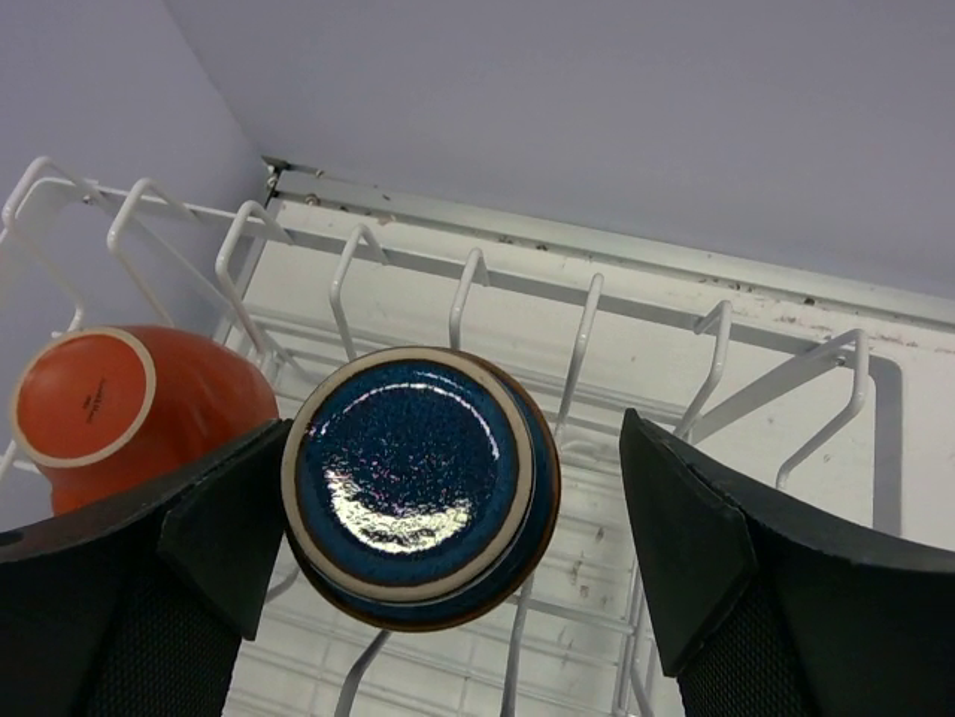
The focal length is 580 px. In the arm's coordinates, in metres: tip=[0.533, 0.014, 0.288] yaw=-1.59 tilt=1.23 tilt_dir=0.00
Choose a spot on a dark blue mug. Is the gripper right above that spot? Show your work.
Dark blue mug: at (423, 469)
Going straight down, the gripper lands at: (454, 459)
Gap right in the image ≈ -0.003 m
Gap up in the image ≈ -0.009 m
Image right, in the arm's axes = (cos(yaw), sin(yaw)) = (cos(-1.59), sin(-1.59)) = (-0.019, -1.000)
Image up, in the arm's axes = (-sin(yaw), cos(yaw)) = (1.000, -0.019)
Move = gap right · image right + gap up · image up = -0.003 · (-0.019, -1.000) + (-0.009) · (1.000, -0.019) = (-0.009, 0.003) m
New position = tip + move = (0.533, 0.014) + (-0.009, 0.003) = (0.524, 0.017) m
Length of the move = √((-0.009)² + 0.003²) = 0.009 m
Lined up (within 0.02 m)? 0.009 < 0.02, so yes
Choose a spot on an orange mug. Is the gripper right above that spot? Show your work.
Orange mug: at (117, 407)
Going straight down, the gripper lands at: (454, 459)
Gap right in the image ≈ -0.085 m
Gap up in the image ≈ 0.012 m
Image right, in the arm's axes = (cos(yaw), sin(yaw)) = (cos(-1.59), sin(-1.59)) = (-0.019, -1.000)
Image up, in the arm's axes = (-sin(yaw), cos(yaw)) = (1.000, -0.019)
Move = gap right · image right + gap up · image up = -0.085 · (-0.019, -1.000) + 0.012 · (1.000, -0.019) = (0.014, 0.085) m
New position = tip + move = (0.533, 0.014) + (0.014, 0.085) = (0.547, 0.099) m
Length of the move = √(0.014² + 0.085²) = 0.086 m
Lined up (within 0.02 m)? 0.086 ≥ 0.02, so no
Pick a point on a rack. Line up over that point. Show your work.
Rack: at (296, 350)
Going straight down, the gripper lands at: (454, 459)
Gap right in the image ≈ -0.147 m
Gap up in the image ≈ 0.145 m
Image right, in the arm's axes = (cos(yaw), sin(yaw)) = (cos(-1.59), sin(-1.59)) = (-0.019, -1.000)
Image up, in the arm's axes = (-sin(yaw), cos(yaw)) = (1.000, -0.019)
Move = gap right · image right + gap up · image up = -0.147 · (-0.019, -1.000) + 0.145 · (1.000, -0.019) = (0.148, 0.144) m
New position = tip + move = (0.533, 0.014) + (0.148, 0.144) = (0.681, 0.158) m
Length of the move = √(0.148² + 0.144²) = 0.206 m
Already lined up (within 0.02 m)? 0.206 ≥ 0.02, so no
